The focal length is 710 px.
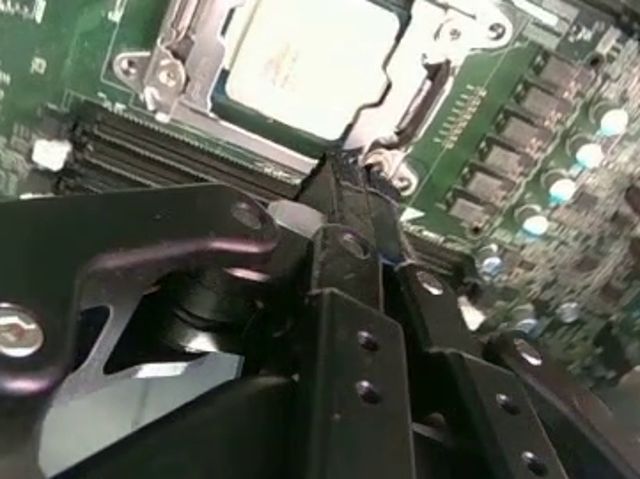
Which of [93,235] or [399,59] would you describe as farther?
[399,59]

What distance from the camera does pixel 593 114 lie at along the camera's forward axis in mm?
218

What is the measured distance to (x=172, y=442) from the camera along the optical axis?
0.07 metres

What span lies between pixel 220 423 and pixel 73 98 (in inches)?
6.54

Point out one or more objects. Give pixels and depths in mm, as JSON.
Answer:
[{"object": "cpu cover", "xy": [444, 32], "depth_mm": 199}]

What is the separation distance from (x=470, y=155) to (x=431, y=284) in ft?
0.37

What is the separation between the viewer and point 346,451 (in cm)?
7.1

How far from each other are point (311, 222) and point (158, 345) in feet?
0.12

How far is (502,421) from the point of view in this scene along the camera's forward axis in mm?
89

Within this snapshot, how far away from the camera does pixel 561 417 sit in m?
0.10

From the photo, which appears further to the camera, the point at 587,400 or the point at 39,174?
the point at 39,174

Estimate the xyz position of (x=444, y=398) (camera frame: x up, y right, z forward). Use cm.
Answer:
(-2.2, 1.7, 9.8)

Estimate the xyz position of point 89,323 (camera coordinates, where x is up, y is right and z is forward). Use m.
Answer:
(-0.011, -0.030, 0.091)

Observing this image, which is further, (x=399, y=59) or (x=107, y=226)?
(x=399, y=59)

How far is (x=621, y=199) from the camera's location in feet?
0.78

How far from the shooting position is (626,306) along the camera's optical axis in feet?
0.86

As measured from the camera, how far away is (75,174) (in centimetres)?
22.1

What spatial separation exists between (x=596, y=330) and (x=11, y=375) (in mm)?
244
